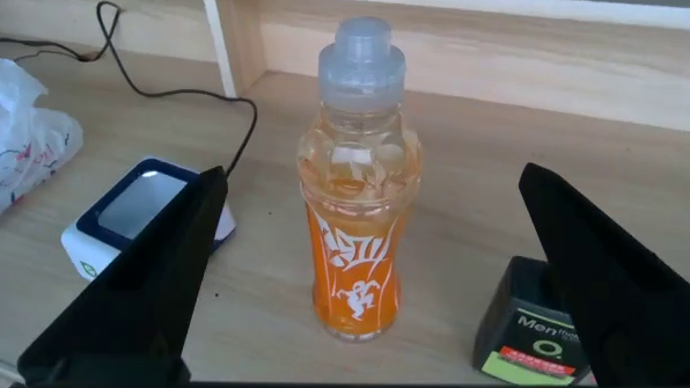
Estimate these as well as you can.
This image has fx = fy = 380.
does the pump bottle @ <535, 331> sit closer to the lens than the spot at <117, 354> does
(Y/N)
N

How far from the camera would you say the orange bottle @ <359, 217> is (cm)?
19.6 cm

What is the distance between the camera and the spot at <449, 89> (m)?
0.509 m

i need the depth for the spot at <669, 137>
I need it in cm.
44.1 cm

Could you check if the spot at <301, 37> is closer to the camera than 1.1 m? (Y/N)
Y

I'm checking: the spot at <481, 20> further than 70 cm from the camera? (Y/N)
N

